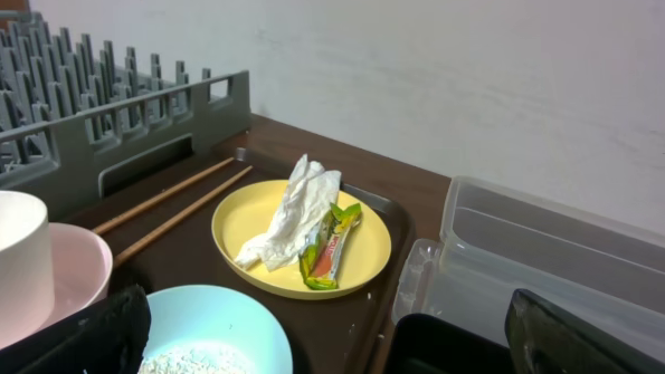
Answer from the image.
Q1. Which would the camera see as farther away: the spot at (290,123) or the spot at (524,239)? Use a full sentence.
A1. Of the pair the spot at (290,123) and the spot at (524,239), the one farther out is the spot at (290,123).

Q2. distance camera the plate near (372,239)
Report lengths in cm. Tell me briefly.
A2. The plate near (372,239) sits 39.2 centimetres from the camera.

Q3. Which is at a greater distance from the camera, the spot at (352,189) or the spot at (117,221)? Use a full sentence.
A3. Measured from the camera, the farther of the spot at (352,189) and the spot at (117,221) is the spot at (352,189).

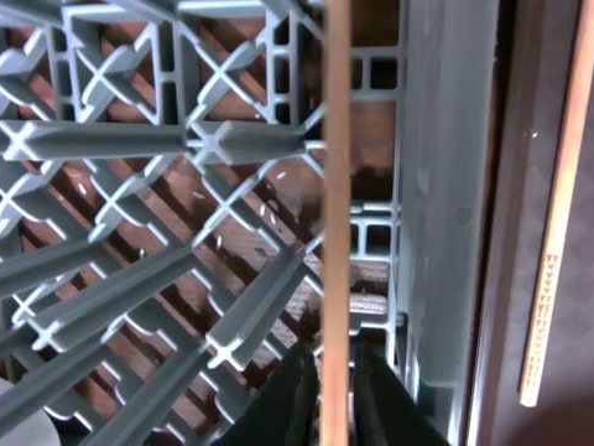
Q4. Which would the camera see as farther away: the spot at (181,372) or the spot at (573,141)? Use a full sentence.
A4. Of the pair the spot at (181,372) and the spot at (573,141), the one farther out is the spot at (181,372).

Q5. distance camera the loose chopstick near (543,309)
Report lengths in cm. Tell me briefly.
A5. The loose chopstick near (543,309) sits 16.8 centimetres from the camera.

